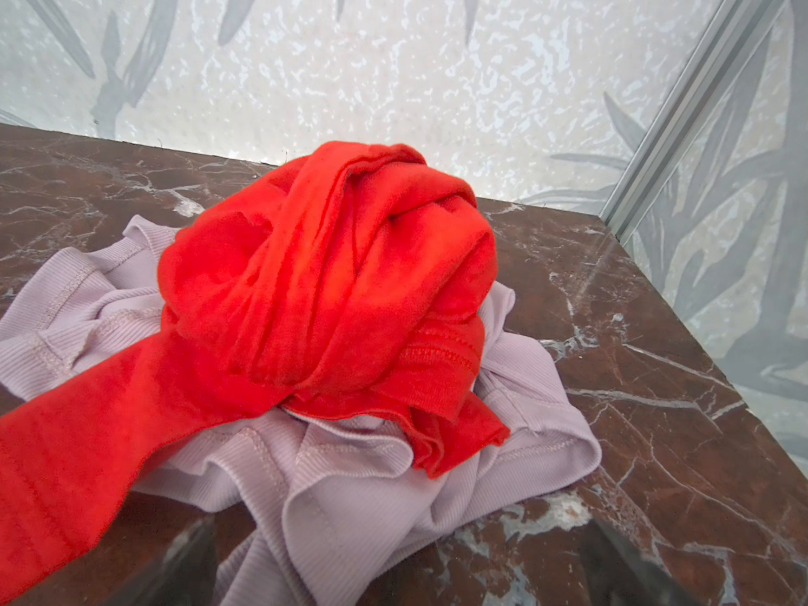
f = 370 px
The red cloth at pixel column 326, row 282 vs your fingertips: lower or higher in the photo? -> higher
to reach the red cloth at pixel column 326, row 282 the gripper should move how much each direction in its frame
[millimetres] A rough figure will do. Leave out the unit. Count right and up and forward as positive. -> -23, +41, +65
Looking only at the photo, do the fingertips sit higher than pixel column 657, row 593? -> yes
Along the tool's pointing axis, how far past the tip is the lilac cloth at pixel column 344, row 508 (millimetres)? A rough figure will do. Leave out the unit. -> 28
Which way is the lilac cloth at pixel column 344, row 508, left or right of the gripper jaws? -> left
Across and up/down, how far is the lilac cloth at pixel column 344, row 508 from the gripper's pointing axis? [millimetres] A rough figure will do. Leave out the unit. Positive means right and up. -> -16, -25
